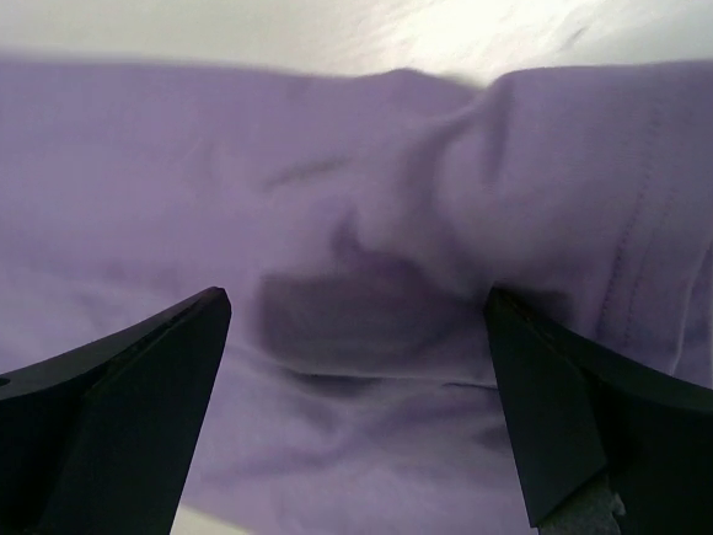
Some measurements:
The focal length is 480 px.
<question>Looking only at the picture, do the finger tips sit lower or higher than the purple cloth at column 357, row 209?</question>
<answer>The finger tips are lower in the picture.</answer>
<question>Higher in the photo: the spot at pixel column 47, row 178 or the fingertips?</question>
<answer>In the photo, the spot at pixel column 47, row 178 appears higher than the fingertips.</answer>
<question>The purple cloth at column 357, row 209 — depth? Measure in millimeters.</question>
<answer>149mm or so.</answer>
